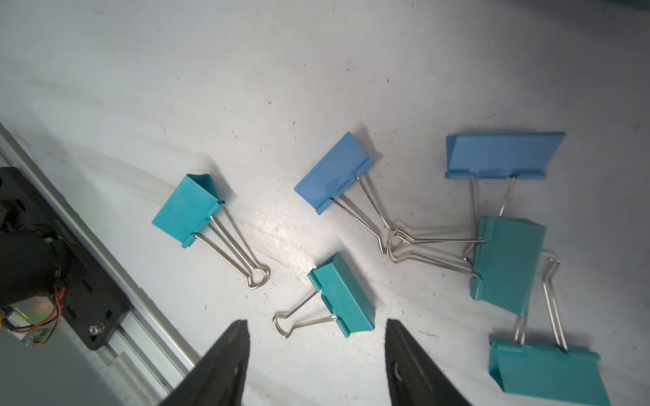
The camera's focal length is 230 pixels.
To separate the blue binder clip located at (348, 305) from the light-blue binder clip located at (193, 206) by inserting the gripper between them, on which side of the light-blue binder clip located at (193, 206) does it enter in the image, left or right? -> right
Which direction, right or left, in the image should the light-blue binder clip located at (193, 206) be carried to place it onto the blue binder clip located at (348, 305)? -> right
